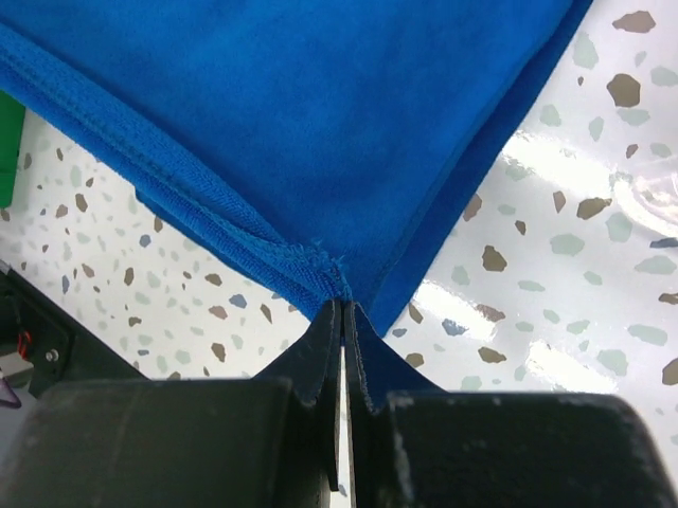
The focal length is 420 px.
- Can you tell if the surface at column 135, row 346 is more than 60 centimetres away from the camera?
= no
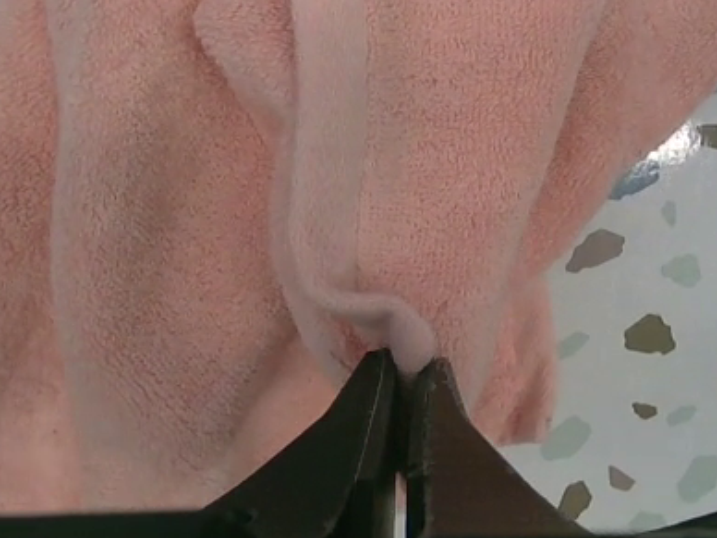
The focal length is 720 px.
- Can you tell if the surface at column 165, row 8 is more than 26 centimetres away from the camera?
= no
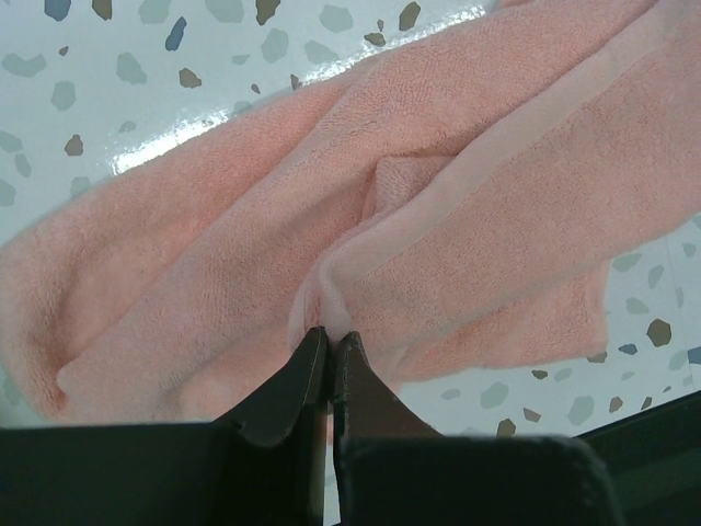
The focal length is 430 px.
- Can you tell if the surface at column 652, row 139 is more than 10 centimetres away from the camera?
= yes
